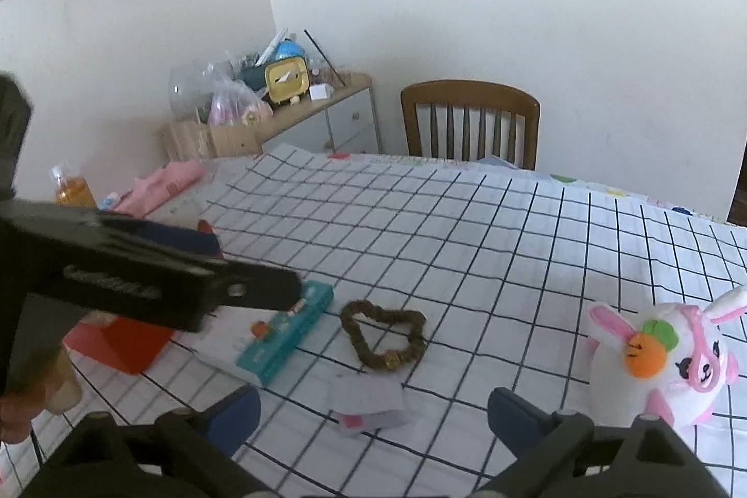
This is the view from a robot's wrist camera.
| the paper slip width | 5.0 cm. |
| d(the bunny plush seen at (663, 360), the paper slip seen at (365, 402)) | 19.1 cm. |
